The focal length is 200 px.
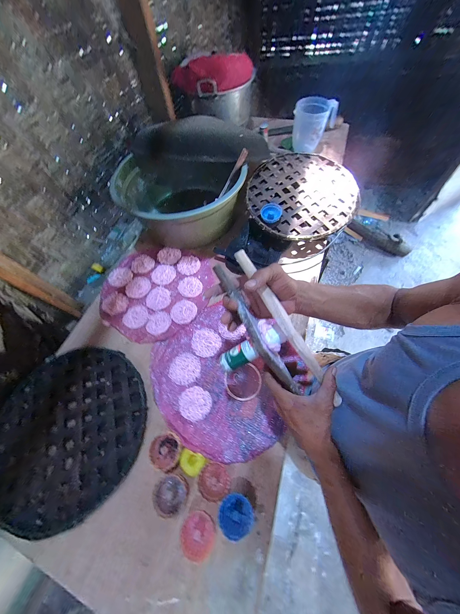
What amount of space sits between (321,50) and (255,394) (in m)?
1.772

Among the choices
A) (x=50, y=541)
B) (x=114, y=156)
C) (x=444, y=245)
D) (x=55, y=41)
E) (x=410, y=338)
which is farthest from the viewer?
(x=444, y=245)

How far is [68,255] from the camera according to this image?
667 millimetres

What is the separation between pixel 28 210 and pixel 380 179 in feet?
6.655

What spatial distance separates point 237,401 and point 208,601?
0.299 metres

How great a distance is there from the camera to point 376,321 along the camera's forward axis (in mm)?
364

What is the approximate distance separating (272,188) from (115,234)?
0.594 m

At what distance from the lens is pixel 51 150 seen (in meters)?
0.543

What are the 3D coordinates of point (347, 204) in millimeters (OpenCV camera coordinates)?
(340, -298, 574)

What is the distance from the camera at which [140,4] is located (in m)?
0.553

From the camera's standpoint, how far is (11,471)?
413 millimetres

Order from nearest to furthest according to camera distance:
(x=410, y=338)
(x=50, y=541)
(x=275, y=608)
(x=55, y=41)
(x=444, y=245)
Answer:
(x=410, y=338) < (x=50, y=541) < (x=55, y=41) < (x=275, y=608) < (x=444, y=245)

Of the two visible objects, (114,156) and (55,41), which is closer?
(55,41)

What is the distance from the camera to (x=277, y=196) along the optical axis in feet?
2.035

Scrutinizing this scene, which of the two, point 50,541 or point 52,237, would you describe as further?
point 52,237

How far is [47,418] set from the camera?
1.519ft

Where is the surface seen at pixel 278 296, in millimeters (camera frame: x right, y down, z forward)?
(78, -18, 321)

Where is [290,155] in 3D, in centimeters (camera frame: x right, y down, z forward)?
(19.6, -48.9, 64.1)

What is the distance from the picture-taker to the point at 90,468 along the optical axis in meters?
0.411

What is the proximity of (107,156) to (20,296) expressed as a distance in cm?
55.4

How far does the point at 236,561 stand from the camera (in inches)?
13.36

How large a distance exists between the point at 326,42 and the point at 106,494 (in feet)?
6.518
